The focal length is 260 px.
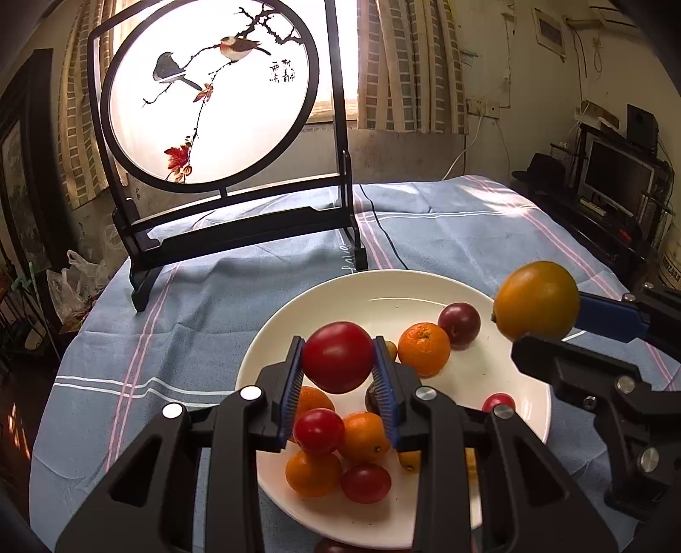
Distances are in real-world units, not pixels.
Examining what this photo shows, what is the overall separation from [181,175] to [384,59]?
30.67 inches

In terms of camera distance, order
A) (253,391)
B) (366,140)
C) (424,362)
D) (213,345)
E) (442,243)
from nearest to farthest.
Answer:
1. (253,391)
2. (424,362)
3. (213,345)
4. (442,243)
5. (366,140)

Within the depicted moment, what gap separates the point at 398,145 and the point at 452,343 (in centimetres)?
97.3

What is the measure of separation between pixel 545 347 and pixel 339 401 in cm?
16.6

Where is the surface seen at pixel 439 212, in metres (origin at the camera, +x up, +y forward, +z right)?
(0.130, 0.468, 0.199)

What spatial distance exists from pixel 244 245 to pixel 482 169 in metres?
1.123

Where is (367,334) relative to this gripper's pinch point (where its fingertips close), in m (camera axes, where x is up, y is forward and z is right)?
(0.011, -0.019, 0.013)

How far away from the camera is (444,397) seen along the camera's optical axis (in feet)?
0.238

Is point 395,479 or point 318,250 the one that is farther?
point 318,250

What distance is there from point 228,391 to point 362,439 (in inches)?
5.41

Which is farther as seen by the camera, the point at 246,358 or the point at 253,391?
the point at 246,358

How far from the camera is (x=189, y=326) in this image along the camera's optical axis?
0.265 m

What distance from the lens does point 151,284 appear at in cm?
35.0

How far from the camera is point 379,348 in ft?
0.357

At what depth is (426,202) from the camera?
1.647 feet

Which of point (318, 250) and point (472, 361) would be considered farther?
point (318, 250)

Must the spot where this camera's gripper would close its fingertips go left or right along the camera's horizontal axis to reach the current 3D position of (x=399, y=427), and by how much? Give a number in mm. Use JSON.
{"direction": "right", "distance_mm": 19}

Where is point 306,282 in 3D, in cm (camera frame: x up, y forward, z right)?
(-0.3, 33.7, -3.9)

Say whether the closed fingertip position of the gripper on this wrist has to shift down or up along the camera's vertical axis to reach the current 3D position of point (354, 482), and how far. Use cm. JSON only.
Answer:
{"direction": "down", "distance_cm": 8.8}

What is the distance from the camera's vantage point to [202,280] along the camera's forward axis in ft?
1.116

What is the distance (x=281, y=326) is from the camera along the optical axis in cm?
23.4

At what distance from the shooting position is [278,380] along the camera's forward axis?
0.283 ft

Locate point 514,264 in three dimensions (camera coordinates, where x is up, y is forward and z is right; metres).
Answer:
(0.023, 0.325, 0.265)

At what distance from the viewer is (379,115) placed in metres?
0.768

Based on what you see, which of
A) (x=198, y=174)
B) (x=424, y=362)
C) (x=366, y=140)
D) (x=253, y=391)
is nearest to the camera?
(x=253, y=391)

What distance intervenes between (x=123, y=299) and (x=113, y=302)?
2.3 cm

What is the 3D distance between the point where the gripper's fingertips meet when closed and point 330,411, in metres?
0.045
